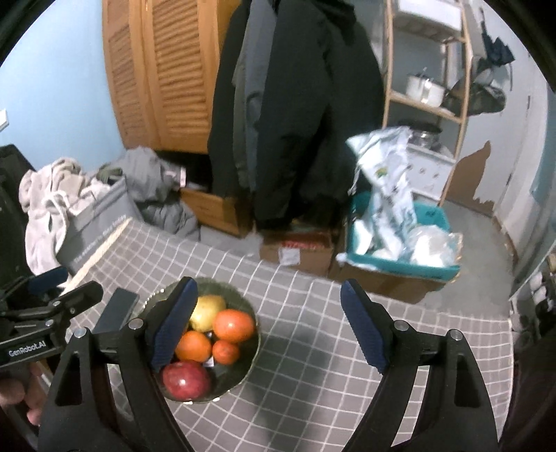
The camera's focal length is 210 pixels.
The camera sees the checked tablecloth at (306, 351) at a depth of 30.7 cm.
distance from pixel (284, 162) to the dark phone at (116, 311) is roughly 54.9 cm
From the lens, pixel (290, 237) is about 85.7 cm away.
The checked tablecloth at (306, 351) lies at a distance from pixel (105, 155) of about 128.9 cm.
Taking depth into account, pixel (157, 274) and pixel (341, 312) are 41.3 cm apart.
The distance from pixel (185, 307) to pixel (269, 366) is 27.1 cm.
